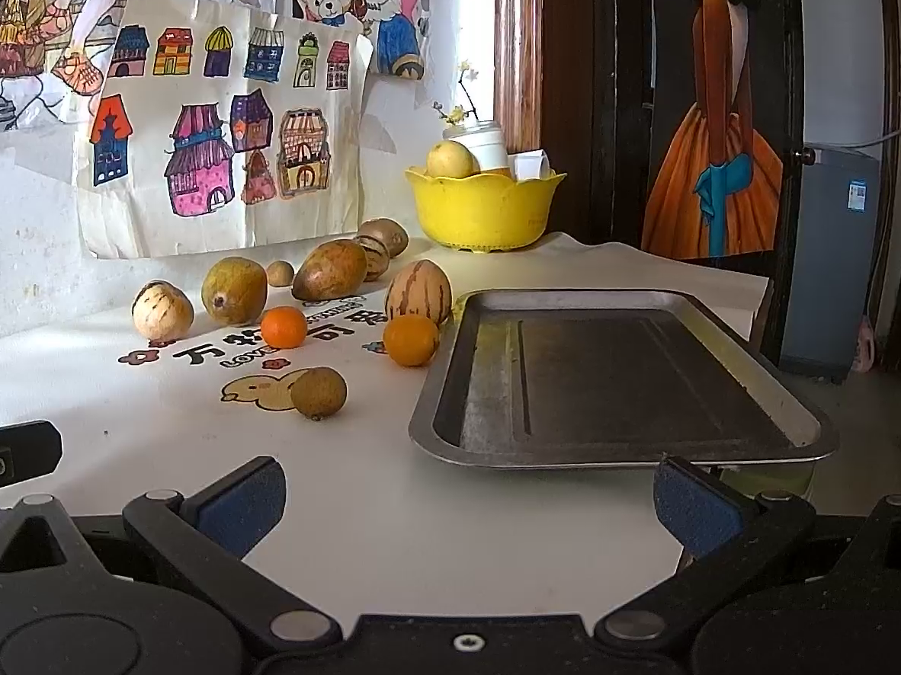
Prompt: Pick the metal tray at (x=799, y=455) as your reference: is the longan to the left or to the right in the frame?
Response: left

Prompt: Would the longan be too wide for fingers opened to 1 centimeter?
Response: Yes

